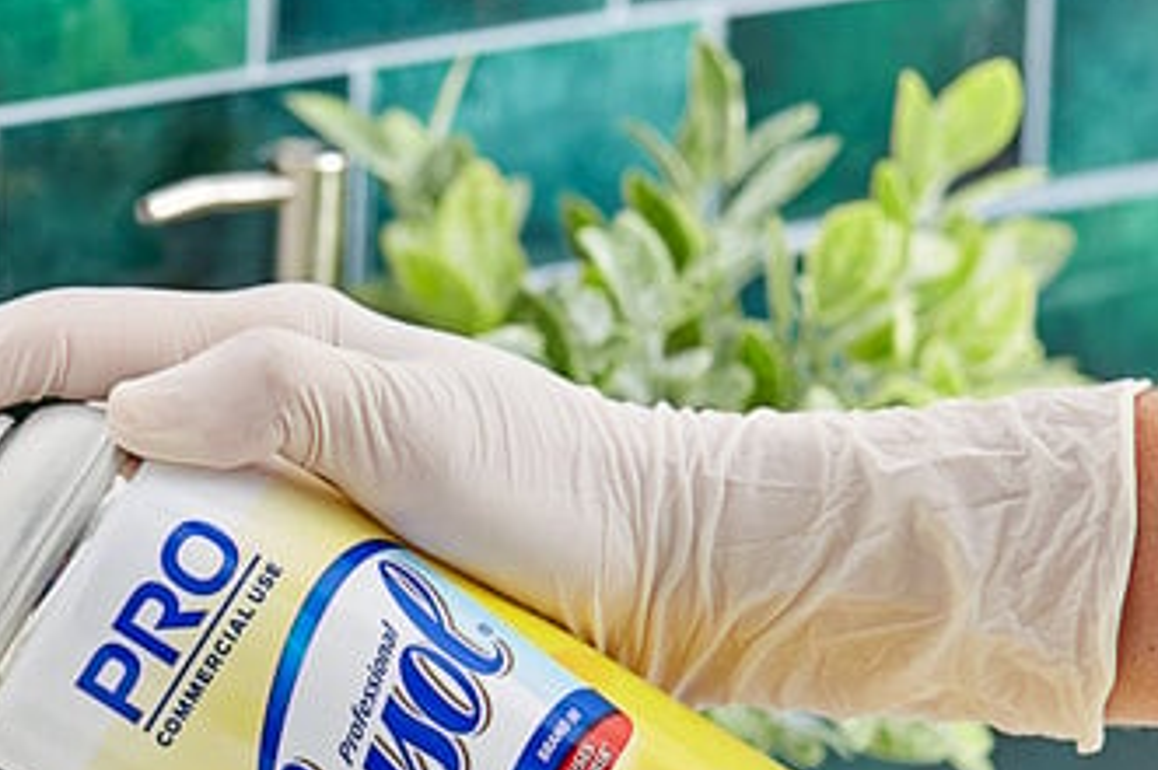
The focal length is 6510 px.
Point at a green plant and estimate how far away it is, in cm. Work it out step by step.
Position in the image: (739, 274)
Opposite edges: (299, 113), (1068, 365)
Span in the image = √((1068 − 299)² + (365 − 113)²) = 809 px
Actual span ≈ 16.3 cm
Distance = focal length × actual span ÷ span in the image = 6510 × 16.3 ÷ 809 = 131.2 cm
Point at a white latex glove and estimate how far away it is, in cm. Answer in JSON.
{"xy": [617, 495], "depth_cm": 108.2}
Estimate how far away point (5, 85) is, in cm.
129.1
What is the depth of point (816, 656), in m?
1.114
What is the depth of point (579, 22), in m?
1.389
